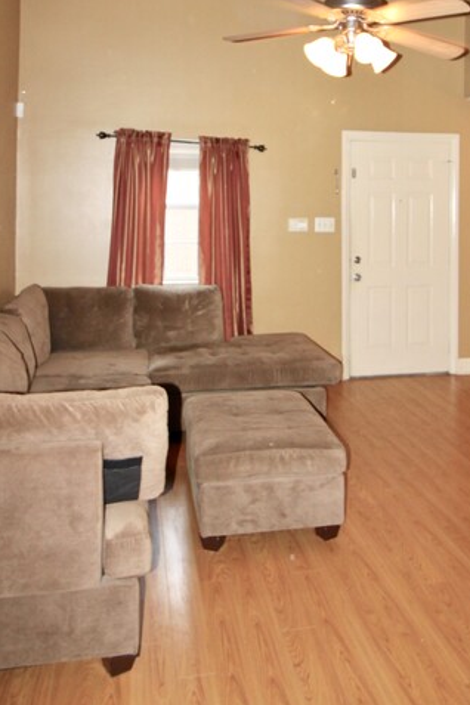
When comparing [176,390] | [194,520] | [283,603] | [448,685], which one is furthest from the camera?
[176,390]

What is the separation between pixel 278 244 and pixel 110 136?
1641mm

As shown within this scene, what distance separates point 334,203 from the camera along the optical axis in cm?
528

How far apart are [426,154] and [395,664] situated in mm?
4194

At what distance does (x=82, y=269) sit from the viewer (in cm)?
518

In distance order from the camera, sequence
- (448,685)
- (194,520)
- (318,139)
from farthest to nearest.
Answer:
(318,139) → (194,520) → (448,685)

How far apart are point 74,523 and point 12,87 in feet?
11.8

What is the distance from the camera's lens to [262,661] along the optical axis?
2399 millimetres

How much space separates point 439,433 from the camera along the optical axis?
14.3 feet

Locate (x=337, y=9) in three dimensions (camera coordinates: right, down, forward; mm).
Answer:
(447, -1504, 2507)

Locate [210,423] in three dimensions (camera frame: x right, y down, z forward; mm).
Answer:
(-105, 300, 3174)

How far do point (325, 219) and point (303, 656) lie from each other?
12.0 ft

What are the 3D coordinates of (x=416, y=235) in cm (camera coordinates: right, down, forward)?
(162, -105, 546)

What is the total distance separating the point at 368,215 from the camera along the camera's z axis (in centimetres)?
536

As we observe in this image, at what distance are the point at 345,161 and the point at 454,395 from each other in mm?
2127

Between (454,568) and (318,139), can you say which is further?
(318,139)

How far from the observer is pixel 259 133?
5.05 m

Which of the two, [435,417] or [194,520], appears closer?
[194,520]

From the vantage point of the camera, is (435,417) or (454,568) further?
(435,417)

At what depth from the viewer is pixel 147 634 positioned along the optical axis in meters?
2.57

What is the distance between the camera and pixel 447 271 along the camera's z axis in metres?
5.57

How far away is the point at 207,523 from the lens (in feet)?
9.47

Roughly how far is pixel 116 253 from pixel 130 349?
0.83m
